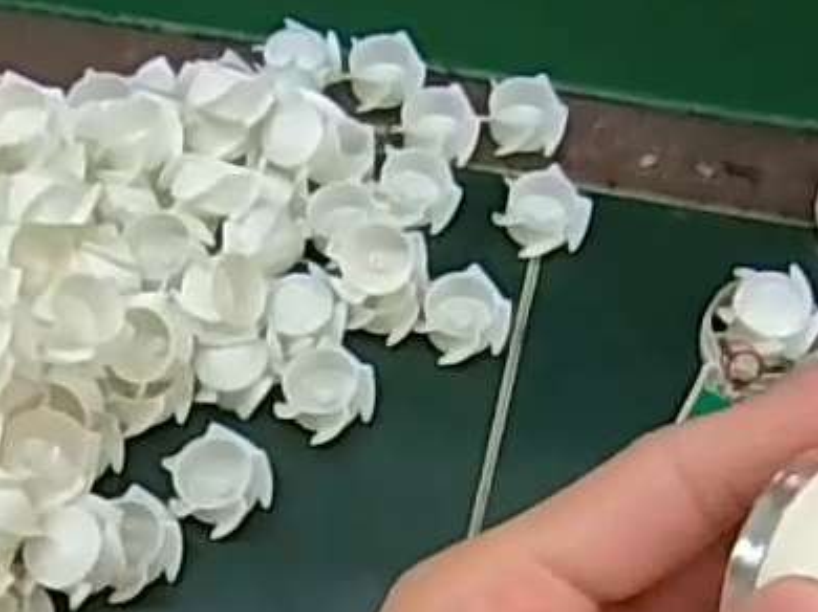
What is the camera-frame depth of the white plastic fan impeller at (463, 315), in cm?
44.2
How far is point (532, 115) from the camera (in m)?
0.482
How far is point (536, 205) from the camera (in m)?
0.459
